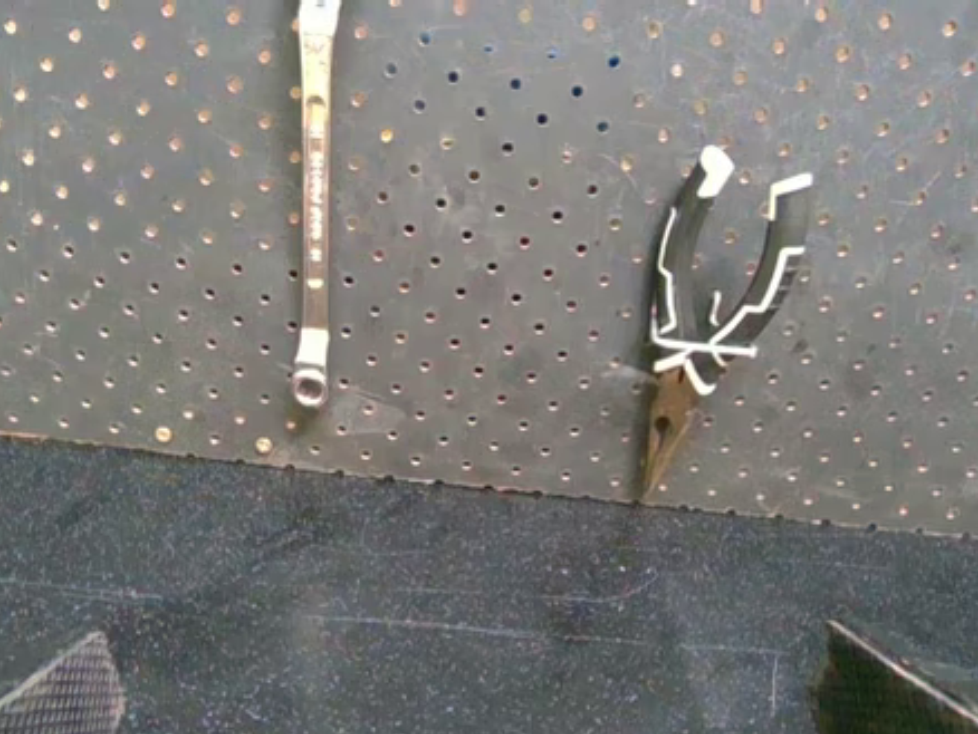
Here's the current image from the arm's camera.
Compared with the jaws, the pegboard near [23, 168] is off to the left.
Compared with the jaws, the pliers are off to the right.
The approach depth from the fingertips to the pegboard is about 248 millimeters.
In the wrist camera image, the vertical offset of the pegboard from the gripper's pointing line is 25 millimeters up.
